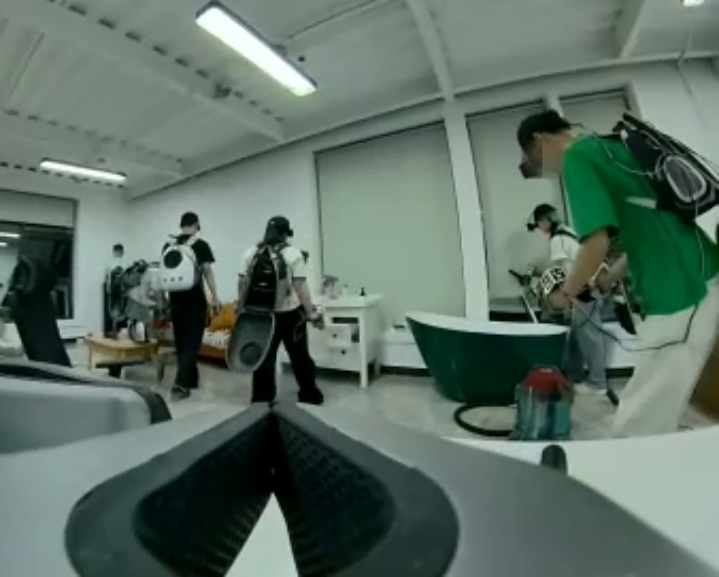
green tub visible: true
